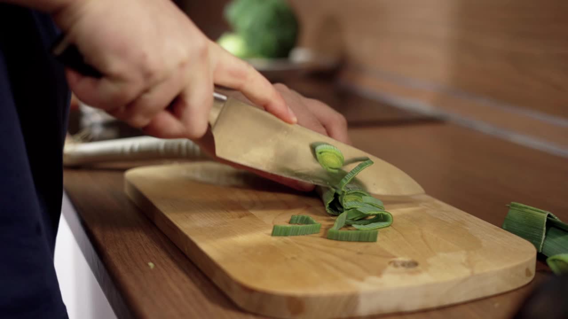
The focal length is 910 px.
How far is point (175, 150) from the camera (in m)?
0.93
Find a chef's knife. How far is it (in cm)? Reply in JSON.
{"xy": [277, 143], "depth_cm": 74.6}
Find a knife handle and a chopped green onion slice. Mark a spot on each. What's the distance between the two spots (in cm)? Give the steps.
Knife handle: at (87, 70), depth ≈ 62.8 cm
Chopped green onion slice: at (353, 235), depth ≈ 68.3 cm
Offset in the image plane ≈ 22.1 cm
Depth offset = 68.3 - 62.8 = 5.5 cm
Total distance = √(offset in the image plane² + depth offset²) = √(22.1² + 5.5²) = 22.8 cm
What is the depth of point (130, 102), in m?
0.64
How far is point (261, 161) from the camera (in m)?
0.74
